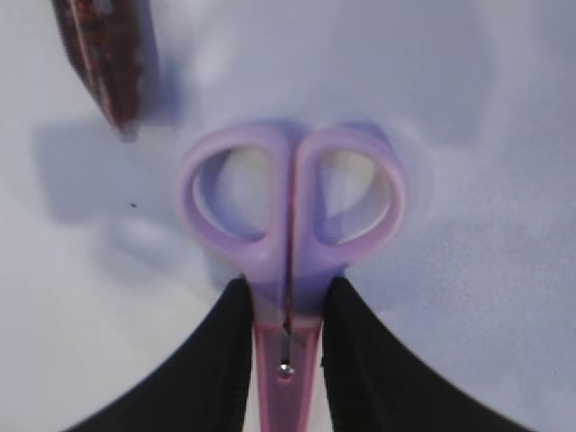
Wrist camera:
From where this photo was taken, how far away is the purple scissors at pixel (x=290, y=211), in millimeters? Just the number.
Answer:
104
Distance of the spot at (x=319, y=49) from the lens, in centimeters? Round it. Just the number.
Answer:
9
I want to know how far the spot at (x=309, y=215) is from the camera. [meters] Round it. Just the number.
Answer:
0.10
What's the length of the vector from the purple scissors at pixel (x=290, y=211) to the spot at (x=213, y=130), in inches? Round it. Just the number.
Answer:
1
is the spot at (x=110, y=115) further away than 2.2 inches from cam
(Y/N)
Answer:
Y
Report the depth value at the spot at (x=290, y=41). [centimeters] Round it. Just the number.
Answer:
9
